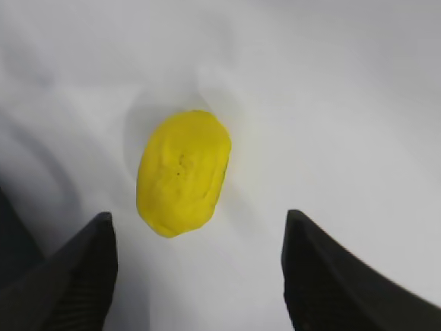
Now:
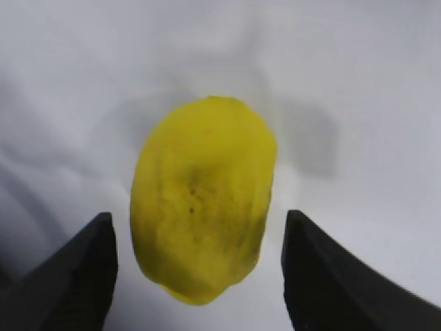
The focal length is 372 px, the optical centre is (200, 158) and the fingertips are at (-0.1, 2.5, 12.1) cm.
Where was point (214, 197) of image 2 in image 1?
[192, 167]
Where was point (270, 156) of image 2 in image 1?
[227, 147]
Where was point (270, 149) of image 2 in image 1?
[227, 144]
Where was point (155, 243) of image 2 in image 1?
[152, 191]
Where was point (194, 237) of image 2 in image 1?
[177, 190]
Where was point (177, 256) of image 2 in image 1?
[165, 200]
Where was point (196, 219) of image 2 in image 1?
[180, 179]
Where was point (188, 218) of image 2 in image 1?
[175, 178]
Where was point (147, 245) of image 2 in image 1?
[146, 192]
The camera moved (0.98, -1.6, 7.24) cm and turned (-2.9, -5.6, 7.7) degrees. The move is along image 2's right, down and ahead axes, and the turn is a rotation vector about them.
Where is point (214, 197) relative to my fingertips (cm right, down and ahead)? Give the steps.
In image 1: (192, 167)
Lens distortion: small
Without the rotation = (192, 167) rotated by (2.9, 5.6, -7.7) degrees = (228, 147)
Shift in y = 147 - 197 = -50 px
Pixels from centre = 147 - 158 = -11 px
Depth = (focal length * move down - pixels from centre * move ahead) / shift = (372 * (-1.6) - (-11) * 7.24) / (-50) = (-595.2 - (-79.64)) / (-50) = -515.56 / (-50) = 10.3 cm
Right of the camera = (x - centre x) * depth / focal length = (214 - 200) * 10.3 / 372 = 0.4 cm
Down from the camera = (y - centre y) * depth / focal length = (197 - 158) * 10.3 / 372 = 1.1 cm
Offset = (right, down, depth) - fingertips = (0.4, 1.1, 10.3) - (-0.1, 2.5, 12.1) = (0.5, -1.4, -1.8) cm
If I closed now, would that point be between the fingertips? no
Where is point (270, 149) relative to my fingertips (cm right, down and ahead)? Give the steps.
In image 1: (227, 144)
Lens distortion: small
Without the rotation = (227, 144) rotated by (2.9, 5.6, -7.7) degrees = (261, 119)
Shift in y = 119 - 149 = -30 px
Pixels from centre = 119 - 158 = -39 px
Depth = (focal length * move down - pixels from centre * move ahead) / shift = (372 * (-1.6) - (-39) * 7.24) / (-30) = (-595.2 - (-282.36)) / (-30) = -312.84 / (-30) = 10.4 cm
Right of the camera = (x - centre x) * depth / focal length = (270 - 200) * 10.4 / 372 = 2.0 cm
Down from the camera = (y - centre y) * depth / focal length = (149 - 158) * 10.4 / 372 = -0.3 cm
Offset = (right, down, depth) - fingertips = (2.0, -0.3, 10.4) - (-0.1, 2.5, 12.1) = (2.1, -2.8, -1.7) cm
If I closed now, would that point be between the fingertips? no
